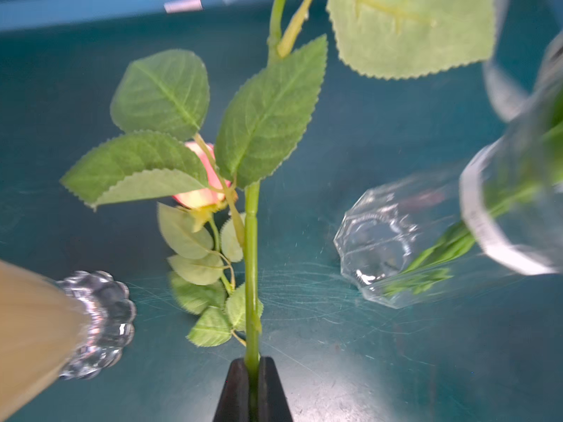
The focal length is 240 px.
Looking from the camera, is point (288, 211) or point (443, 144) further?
point (443, 144)

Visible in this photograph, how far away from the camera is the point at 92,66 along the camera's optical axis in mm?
269

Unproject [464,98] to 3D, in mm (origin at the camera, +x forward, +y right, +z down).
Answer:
(350, 239, -138)

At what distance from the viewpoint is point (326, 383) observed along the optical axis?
0.230 m

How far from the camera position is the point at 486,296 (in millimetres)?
284

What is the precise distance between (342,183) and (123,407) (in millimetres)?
305

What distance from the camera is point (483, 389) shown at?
25.8 cm

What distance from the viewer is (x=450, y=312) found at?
27.1 cm

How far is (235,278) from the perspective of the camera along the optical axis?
0.236 m

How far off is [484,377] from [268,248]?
0.257 metres

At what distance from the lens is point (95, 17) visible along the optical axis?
285 millimetres

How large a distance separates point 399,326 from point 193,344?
213 millimetres

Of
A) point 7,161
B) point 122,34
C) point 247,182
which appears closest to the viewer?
point 247,182

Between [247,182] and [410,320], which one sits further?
[410,320]

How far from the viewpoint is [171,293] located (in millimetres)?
223

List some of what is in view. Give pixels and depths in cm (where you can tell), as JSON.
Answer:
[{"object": "green stem", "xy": [251, 256], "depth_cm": 8.9}, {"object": "pink rose", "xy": [203, 193]}]

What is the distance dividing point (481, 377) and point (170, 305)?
329mm

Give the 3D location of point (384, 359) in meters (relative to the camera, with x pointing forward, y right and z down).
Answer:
(0.246, 0.104, 0.142)
